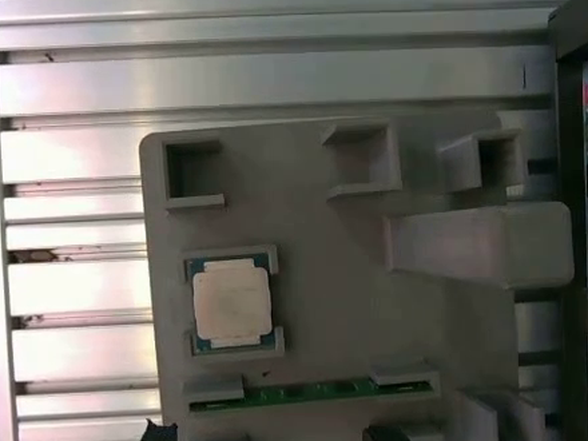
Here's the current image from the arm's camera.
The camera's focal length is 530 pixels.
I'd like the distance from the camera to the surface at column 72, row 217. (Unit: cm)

Approximately 31cm

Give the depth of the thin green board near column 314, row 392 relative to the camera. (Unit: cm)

Approximately 31cm

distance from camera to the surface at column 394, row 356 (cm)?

Approximately 32cm

